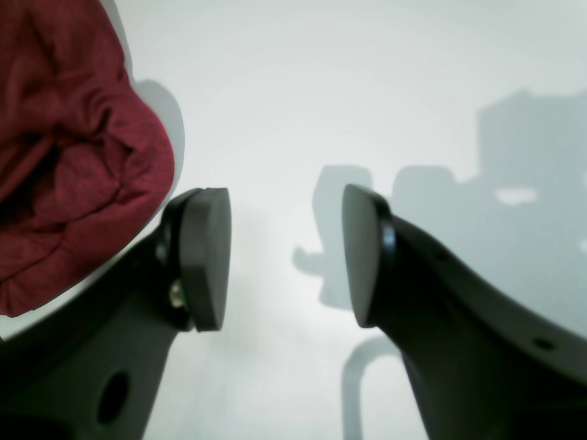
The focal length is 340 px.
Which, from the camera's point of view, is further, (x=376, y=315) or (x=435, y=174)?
(x=435, y=174)

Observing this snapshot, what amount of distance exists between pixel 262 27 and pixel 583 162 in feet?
0.792

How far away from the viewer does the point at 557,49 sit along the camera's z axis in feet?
0.715

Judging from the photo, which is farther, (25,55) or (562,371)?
(25,55)

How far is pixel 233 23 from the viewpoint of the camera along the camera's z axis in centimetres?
27.1

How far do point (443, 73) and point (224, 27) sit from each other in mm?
174

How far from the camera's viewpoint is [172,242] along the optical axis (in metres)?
0.081

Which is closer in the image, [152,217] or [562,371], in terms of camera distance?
[562,371]

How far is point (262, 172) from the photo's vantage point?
0.262 metres

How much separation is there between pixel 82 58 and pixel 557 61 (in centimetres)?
33.4

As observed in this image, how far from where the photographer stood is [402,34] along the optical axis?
240 mm

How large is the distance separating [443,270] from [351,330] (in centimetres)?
18.4

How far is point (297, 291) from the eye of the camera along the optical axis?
0.252 meters

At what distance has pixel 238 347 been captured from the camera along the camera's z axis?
0.263 m

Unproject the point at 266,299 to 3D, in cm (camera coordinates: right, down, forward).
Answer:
(-2.1, 6.2, 25.8)

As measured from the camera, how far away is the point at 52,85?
25.1cm

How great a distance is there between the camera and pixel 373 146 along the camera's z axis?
24.3cm

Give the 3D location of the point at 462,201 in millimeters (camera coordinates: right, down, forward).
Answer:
(113, -12, 230)

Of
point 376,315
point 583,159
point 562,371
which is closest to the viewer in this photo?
point 562,371

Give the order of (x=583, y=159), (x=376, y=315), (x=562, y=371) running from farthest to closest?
(x=583, y=159) → (x=376, y=315) → (x=562, y=371)

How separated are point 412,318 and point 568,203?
20.1 centimetres

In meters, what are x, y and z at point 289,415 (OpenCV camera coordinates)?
(-0.003, 0.147, 0.250)

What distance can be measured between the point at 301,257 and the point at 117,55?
0.702 feet
